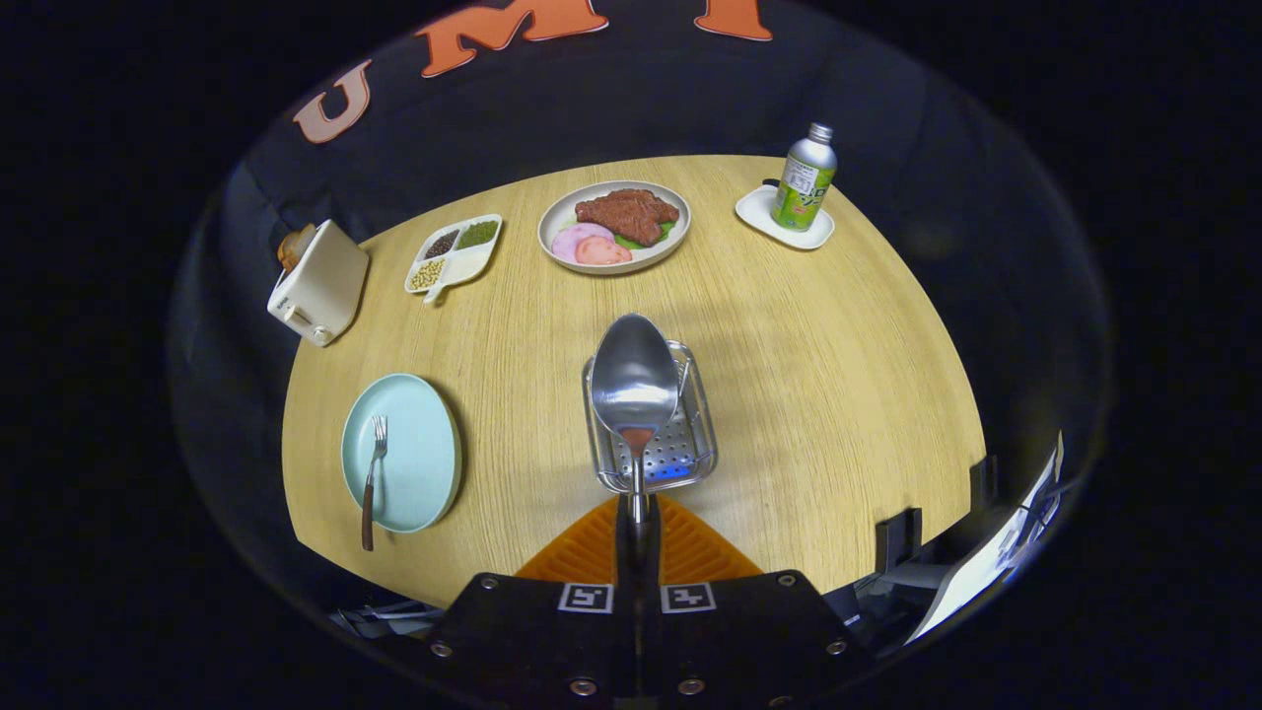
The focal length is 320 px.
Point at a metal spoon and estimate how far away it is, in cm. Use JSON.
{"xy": [633, 368], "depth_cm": 15.2}
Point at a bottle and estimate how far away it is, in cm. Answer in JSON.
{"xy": [812, 159], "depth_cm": 25.2}
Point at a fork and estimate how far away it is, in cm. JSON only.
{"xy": [379, 420], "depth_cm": 31.3}
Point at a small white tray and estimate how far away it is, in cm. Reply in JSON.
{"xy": [755, 203], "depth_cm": 40.7}
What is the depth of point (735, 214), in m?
0.407
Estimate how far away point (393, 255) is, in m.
0.476
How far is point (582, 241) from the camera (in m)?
0.382
